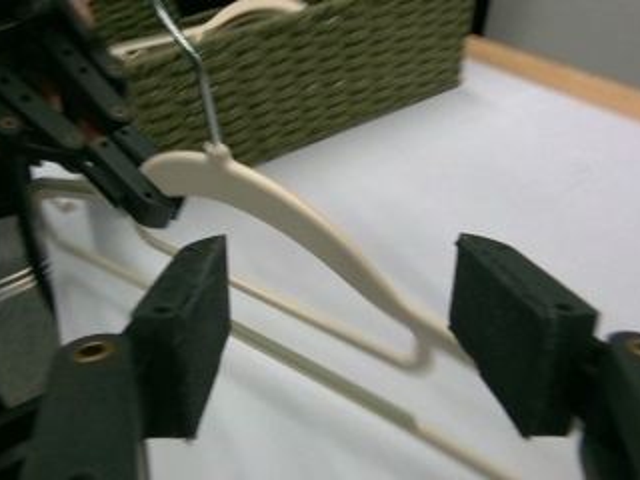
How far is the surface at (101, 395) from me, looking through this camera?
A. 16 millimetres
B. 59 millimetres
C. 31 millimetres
B. 59 millimetres
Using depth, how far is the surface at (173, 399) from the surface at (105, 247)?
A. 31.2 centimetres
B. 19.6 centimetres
A. 31.2 centimetres
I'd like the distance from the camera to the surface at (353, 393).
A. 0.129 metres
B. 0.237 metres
B. 0.237 metres
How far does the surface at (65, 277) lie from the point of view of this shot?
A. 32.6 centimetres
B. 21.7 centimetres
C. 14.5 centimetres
A. 32.6 centimetres
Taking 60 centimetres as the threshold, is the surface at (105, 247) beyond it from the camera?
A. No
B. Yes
A. No
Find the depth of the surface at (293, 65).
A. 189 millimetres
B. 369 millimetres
B. 369 millimetres
